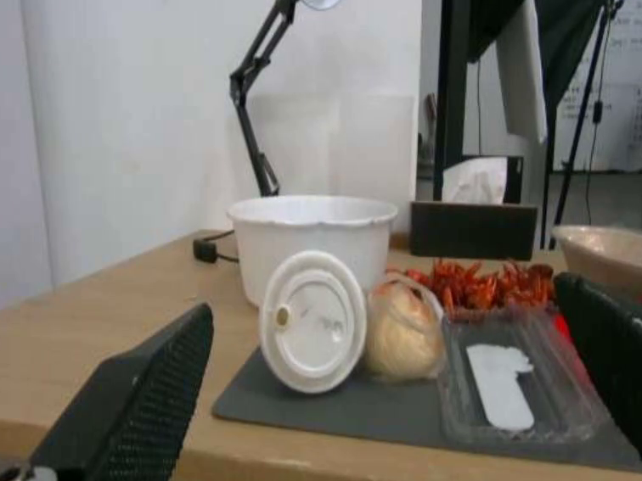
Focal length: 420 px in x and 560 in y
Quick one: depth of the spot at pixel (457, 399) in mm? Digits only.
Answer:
318
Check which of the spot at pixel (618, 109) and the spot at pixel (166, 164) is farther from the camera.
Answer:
spot at pixel (618, 109)
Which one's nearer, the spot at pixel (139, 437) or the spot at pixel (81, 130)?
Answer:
spot at pixel (139, 437)
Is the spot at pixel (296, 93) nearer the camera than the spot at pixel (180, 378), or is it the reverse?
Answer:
spot at pixel (180, 378)
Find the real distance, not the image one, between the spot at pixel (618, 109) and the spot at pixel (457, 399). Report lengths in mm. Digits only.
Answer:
2593
